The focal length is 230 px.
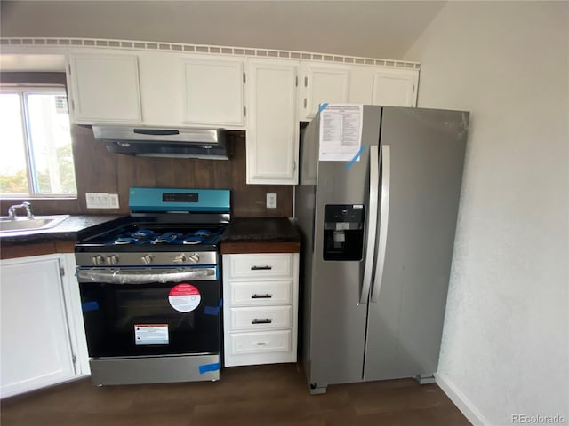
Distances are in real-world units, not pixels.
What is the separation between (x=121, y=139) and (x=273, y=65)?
44.6 inches

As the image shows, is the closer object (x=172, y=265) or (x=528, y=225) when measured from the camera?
(x=528, y=225)

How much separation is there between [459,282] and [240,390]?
1.52m

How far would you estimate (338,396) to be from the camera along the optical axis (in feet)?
4.66

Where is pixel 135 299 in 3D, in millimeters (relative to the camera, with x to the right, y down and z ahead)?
(-909, 529, 1377)

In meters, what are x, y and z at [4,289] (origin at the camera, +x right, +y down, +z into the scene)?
(-1.55, 0.43, 1.25)

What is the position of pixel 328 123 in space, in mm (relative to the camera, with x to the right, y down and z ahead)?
(224, -456, 1150)

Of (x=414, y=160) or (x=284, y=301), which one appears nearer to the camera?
(x=414, y=160)

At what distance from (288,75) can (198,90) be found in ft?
2.13

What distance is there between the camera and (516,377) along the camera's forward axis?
1.07 meters

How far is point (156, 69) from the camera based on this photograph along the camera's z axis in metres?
1.57

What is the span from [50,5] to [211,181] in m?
1.46

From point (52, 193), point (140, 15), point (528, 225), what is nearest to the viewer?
point (528, 225)

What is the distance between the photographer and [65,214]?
6.22ft

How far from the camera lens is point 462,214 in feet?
4.35

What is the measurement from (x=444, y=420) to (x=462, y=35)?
2.24 m

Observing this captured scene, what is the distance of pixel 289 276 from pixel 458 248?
105cm

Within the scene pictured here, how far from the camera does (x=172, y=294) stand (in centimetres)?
137

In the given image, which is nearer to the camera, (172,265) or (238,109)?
(172,265)

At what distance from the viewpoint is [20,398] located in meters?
1.37

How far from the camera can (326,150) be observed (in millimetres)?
1161

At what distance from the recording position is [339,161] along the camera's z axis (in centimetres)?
117

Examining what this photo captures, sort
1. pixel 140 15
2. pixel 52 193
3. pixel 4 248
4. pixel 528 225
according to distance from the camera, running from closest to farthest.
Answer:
pixel 528 225 < pixel 4 248 < pixel 140 15 < pixel 52 193
